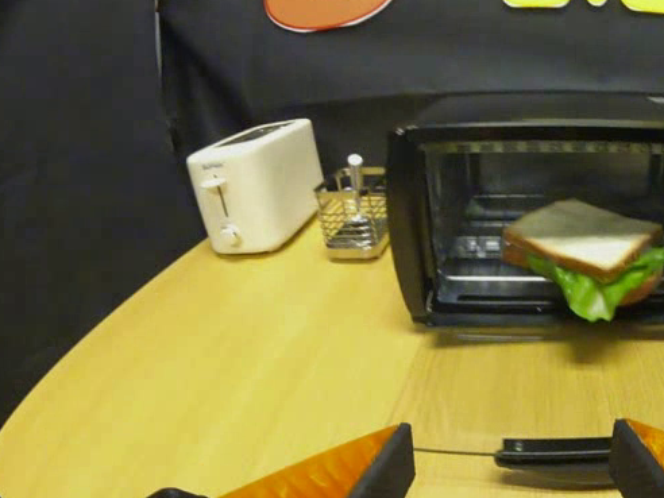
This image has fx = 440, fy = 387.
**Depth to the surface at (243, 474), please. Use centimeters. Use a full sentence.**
The camera sees the surface at (243, 474) at a depth of 25.9 cm.

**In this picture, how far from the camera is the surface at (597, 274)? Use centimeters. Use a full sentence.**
The distance from the camera to the surface at (597, 274) is 25.5 cm.

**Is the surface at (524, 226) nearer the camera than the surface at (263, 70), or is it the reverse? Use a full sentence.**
In the depth comparison of the surface at (524, 226) and the surface at (263, 70), the closer one is the surface at (524, 226).

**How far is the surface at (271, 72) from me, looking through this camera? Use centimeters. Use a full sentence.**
From the viewpoint of this photo, the surface at (271, 72) is 71.0 cm away.

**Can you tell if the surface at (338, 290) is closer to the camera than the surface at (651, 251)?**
nope

